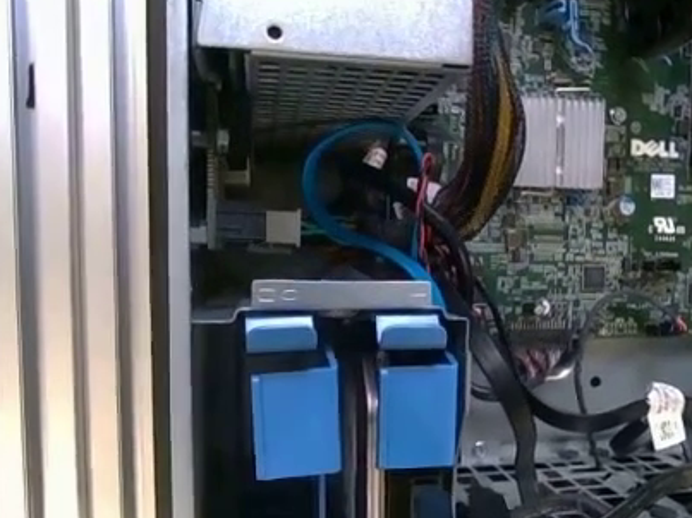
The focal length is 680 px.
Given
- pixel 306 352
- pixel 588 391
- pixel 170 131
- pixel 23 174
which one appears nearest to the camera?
pixel 170 131

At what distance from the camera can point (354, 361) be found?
17.4 centimetres

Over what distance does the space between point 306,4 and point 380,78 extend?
27mm

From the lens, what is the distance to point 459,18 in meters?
0.160

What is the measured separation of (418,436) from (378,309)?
3.4 centimetres

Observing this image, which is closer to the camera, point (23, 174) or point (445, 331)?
point (445, 331)

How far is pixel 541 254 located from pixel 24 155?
232 millimetres

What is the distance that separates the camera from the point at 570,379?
32.8 centimetres

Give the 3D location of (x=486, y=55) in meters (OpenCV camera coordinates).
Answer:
(0.047, -0.068, 0.229)

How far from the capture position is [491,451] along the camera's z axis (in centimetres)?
32.3

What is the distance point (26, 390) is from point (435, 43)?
242 mm

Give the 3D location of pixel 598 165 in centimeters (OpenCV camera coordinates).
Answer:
(11.5, -4.3, 30.5)

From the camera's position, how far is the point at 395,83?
0.175 meters

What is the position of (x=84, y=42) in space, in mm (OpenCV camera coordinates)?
(-112, -93, 309)

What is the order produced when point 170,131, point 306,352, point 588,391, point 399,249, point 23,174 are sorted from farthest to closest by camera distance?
1. point 588,391
2. point 23,174
3. point 399,249
4. point 306,352
5. point 170,131

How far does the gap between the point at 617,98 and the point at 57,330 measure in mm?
277

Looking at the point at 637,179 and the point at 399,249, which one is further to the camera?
the point at 637,179

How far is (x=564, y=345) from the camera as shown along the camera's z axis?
1.028 ft

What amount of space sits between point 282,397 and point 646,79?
0.252m

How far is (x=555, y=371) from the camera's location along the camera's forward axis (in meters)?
0.326

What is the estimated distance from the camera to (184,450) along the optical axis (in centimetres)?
15.0

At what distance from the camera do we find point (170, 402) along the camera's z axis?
0.149 metres
